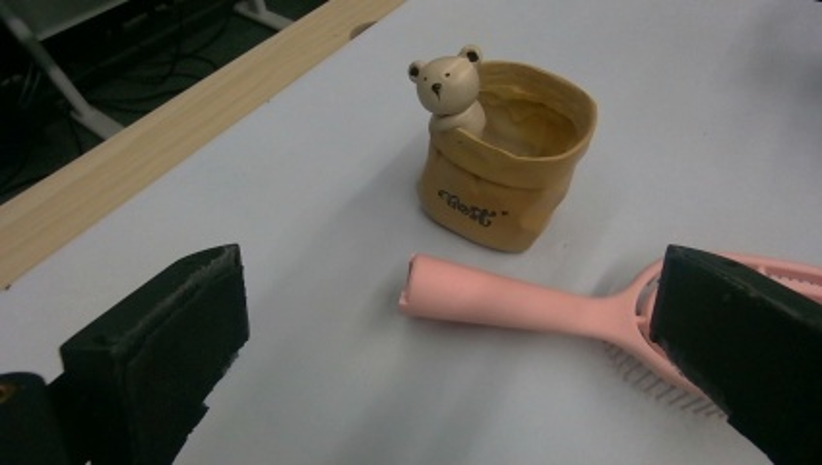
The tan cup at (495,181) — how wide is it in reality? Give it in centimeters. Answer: 6 cm
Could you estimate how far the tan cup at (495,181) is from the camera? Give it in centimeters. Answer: 20 cm
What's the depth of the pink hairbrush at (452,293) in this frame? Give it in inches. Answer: 8 in
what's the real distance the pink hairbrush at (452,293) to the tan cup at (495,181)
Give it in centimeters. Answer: 6 cm
